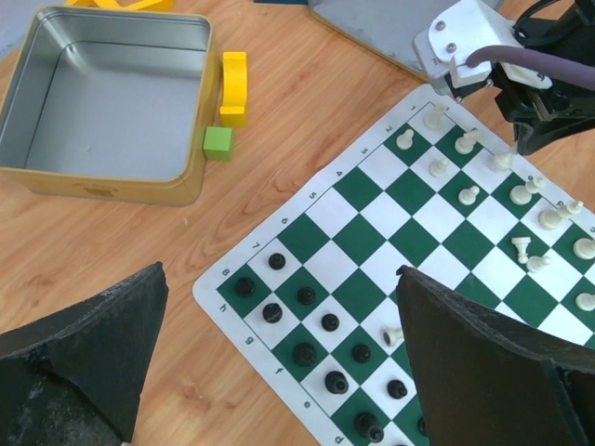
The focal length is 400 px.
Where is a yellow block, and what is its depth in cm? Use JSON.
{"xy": [235, 59], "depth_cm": 41.7}
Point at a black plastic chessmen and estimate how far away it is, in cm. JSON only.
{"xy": [337, 385], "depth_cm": 34.1}
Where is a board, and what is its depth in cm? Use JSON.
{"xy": [375, 217], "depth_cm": 38.9}
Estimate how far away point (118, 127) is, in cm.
41.8
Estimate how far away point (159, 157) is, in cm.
40.7
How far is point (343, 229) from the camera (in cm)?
38.6
